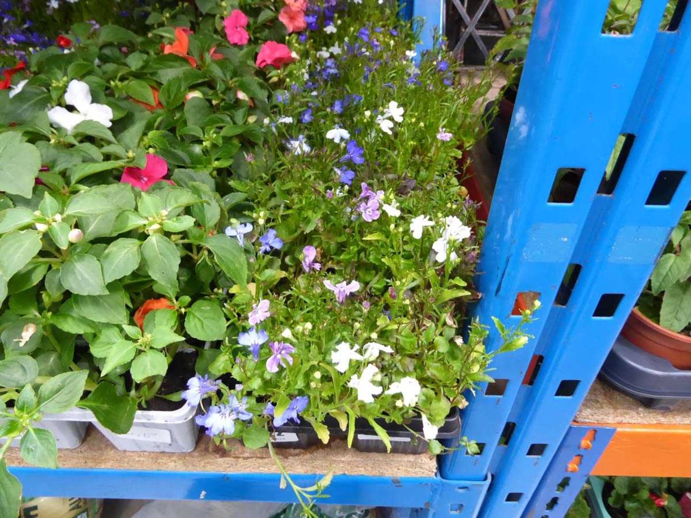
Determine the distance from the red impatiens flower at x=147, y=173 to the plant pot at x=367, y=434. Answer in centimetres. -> 31.0 centimetres
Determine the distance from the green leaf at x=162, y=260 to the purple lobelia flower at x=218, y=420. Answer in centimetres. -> 14.2 centimetres
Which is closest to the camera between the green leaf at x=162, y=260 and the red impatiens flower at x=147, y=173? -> the green leaf
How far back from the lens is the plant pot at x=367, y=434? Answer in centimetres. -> 59.9 centimetres
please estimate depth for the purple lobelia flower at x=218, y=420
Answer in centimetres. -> 54.4 centimetres
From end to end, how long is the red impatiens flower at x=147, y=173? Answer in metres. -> 0.045 metres
